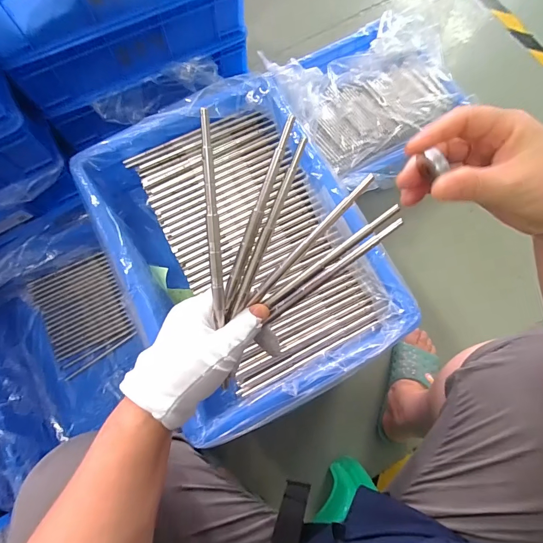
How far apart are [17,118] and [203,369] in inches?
18.70

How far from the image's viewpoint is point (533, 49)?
0.90 meters

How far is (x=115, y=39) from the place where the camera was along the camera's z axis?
0.56 m

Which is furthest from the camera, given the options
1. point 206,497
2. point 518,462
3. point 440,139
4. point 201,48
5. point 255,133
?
point 201,48

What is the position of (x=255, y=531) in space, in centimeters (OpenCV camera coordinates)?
(-1.7, 26.5, 35.7)

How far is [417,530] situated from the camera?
13.11 inches

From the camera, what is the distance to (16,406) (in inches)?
23.03

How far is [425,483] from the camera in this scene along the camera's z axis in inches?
14.74

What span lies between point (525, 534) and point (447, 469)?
0.07 meters

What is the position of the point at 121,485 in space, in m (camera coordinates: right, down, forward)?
(-0.099, 0.142, 0.232)

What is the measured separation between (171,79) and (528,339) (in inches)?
26.12

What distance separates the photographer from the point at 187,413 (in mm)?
258

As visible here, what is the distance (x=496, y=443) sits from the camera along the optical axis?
0.33 meters

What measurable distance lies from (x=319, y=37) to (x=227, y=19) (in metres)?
0.40

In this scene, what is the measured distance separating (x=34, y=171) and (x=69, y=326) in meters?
0.31

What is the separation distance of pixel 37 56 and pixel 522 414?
747 mm

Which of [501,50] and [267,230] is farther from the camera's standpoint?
[501,50]

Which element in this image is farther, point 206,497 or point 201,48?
point 201,48

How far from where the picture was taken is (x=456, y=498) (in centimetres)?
34.6

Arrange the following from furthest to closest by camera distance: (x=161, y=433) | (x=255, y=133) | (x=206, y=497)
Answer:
(x=255, y=133) > (x=206, y=497) > (x=161, y=433)

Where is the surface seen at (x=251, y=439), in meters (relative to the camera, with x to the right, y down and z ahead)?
(-0.037, 0.321, 0.668)

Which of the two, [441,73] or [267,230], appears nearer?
[267,230]

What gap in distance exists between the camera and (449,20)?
94.0 cm
